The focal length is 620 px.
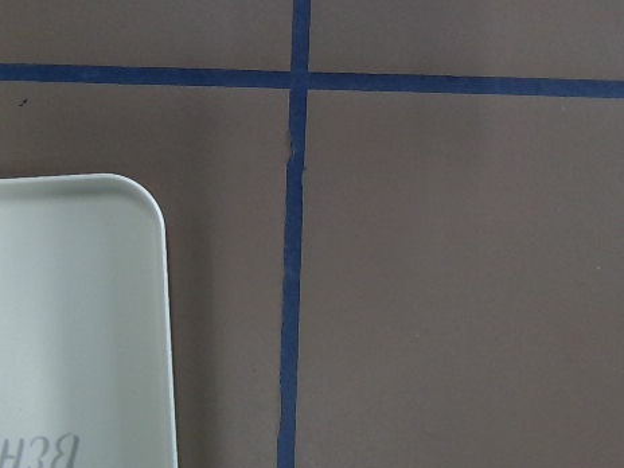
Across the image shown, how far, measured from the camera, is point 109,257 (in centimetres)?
35.6

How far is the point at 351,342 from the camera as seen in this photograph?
0.364 metres

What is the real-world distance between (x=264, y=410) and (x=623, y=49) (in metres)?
0.296

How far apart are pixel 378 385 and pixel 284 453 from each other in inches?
2.66

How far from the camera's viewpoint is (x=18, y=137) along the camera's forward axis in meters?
0.355

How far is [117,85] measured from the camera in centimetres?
35.5

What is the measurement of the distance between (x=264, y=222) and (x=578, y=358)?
0.199 meters

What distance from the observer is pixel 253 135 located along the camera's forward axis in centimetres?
35.8

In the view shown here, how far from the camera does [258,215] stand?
14.15 inches

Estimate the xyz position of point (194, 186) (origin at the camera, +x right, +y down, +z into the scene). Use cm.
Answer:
(-6.8, -2.8, 35.8)

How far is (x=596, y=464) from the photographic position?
1.217 feet

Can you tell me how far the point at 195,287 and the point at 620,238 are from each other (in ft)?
0.813

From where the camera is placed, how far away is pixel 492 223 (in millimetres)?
364

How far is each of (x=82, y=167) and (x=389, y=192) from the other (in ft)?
0.586

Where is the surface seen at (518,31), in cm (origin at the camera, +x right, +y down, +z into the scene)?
(11.9, -11.7, 36.0)

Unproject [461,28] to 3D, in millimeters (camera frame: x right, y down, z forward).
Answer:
(87, -119, 359)

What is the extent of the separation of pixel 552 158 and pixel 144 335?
25.7 centimetres

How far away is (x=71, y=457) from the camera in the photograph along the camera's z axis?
0.361m
